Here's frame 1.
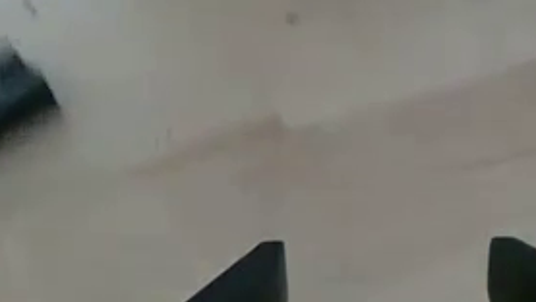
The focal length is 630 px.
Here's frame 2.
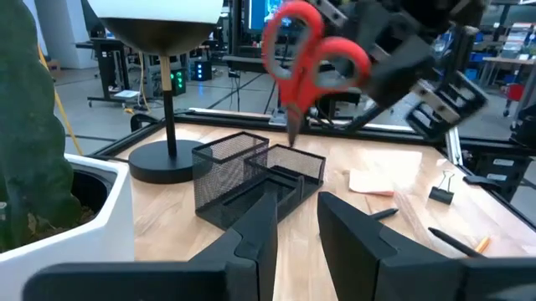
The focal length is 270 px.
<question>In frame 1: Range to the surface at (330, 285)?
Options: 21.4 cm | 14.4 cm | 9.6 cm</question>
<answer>14.4 cm</answer>
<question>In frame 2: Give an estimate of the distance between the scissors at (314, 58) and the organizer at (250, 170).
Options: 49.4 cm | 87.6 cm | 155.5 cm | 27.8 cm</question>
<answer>27.8 cm</answer>
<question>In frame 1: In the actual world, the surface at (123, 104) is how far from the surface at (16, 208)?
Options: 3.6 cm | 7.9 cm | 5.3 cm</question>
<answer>3.6 cm</answer>
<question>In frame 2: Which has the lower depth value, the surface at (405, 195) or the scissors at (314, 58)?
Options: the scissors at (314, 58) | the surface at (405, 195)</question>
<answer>the scissors at (314, 58)</answer>
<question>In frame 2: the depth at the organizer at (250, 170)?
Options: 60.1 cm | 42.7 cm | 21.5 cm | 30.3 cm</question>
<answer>42.7 cm</answer>
